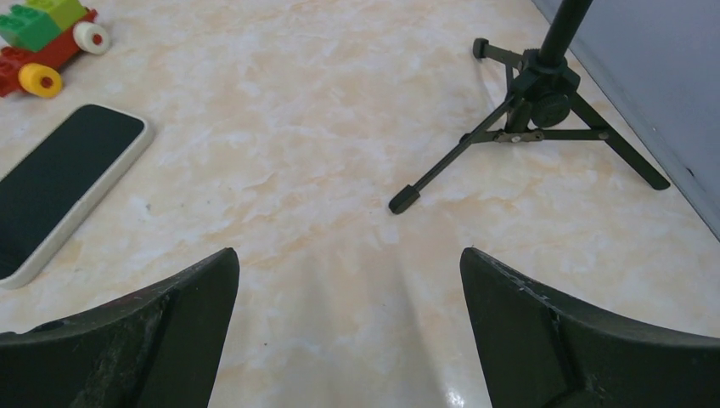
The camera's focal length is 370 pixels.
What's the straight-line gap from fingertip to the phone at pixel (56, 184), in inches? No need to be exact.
10 in
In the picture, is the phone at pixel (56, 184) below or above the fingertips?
above
